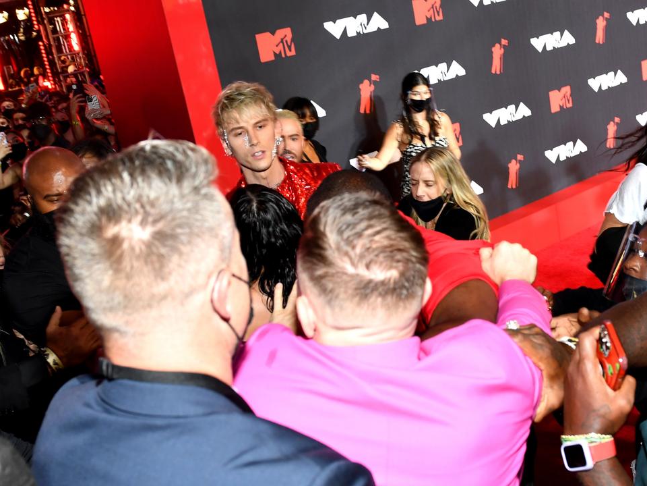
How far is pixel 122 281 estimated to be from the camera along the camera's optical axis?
3.57ft

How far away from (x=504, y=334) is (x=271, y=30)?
3.88 meters

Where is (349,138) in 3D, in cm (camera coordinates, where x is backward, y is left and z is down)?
(-539, -21, -82)

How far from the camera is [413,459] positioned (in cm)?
124

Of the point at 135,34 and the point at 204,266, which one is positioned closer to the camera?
the point at 204,266

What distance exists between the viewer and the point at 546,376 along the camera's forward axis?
168cm

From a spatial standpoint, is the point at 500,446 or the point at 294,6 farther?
the point at 294,6

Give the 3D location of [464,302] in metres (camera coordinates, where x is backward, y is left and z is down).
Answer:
(-1.85, -0.38, 0.16)

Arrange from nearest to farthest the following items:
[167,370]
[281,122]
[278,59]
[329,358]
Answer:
1. [167,370]
2. [329,358]
3. [281,122]
4. [278,59]

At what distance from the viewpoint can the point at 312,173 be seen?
11.5 feet

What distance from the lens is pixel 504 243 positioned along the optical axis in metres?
2.00

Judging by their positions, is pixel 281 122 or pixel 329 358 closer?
pixel 329 358

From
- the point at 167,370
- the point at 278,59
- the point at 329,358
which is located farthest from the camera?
the point at 278,59

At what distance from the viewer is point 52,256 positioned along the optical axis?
9.14 ft

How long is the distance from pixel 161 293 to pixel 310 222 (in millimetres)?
407

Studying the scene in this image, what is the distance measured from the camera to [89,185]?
110 cm

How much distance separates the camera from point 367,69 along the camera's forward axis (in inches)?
212

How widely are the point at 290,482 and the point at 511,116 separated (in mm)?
5910

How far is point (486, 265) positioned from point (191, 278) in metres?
1.16

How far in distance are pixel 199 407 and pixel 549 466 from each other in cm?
268

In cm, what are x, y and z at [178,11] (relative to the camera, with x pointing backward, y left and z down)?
(-432, 92, -147)

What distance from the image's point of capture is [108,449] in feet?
3.43

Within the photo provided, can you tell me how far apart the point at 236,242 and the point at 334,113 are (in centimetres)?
419
